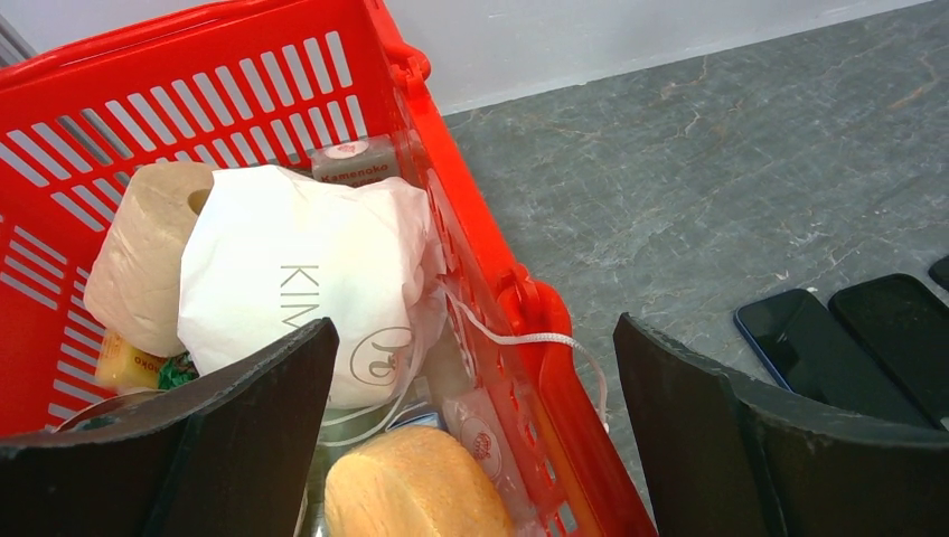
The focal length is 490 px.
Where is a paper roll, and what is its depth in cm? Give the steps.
Position in the image: (130, 297)
Opposite edges: (130, 343), (161, 163)
Size in the image = sqrt((161 - 130)^2 + (343 - 163)^2) = 183 px
Actual size ≈ 12.9 cm
Distance from the camera = focal length * actual size / size in the image = 490 * 12.9 / 183 = 34.5 cm
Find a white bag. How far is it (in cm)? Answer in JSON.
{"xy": [308, 251], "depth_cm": 22.4}
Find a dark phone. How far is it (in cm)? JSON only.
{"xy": [818, 364], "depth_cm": 37.0}
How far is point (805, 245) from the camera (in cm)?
43.8
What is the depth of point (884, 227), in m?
0.439
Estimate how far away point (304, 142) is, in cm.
40.5
